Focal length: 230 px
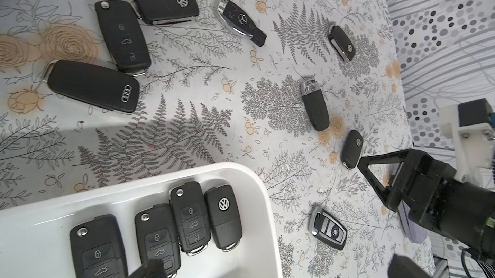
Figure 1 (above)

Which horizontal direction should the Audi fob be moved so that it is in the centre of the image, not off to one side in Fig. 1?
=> right
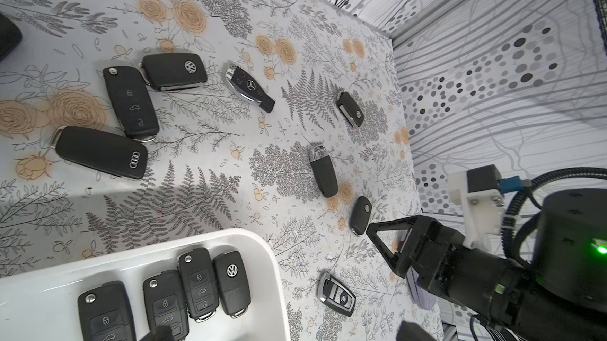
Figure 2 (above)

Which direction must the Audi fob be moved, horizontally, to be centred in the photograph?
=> right
